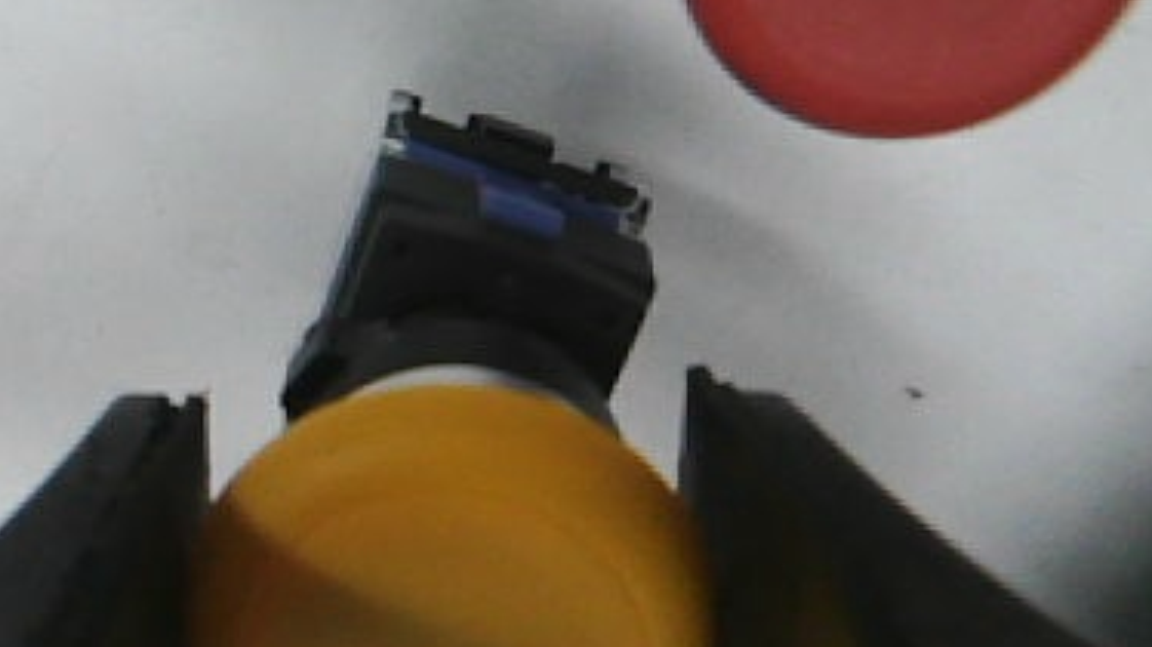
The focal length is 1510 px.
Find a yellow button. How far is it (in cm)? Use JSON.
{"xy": [454, 590], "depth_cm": 10.6}
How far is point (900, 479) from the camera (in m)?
0.213
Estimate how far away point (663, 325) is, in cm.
20.6
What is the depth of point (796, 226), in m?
0.202
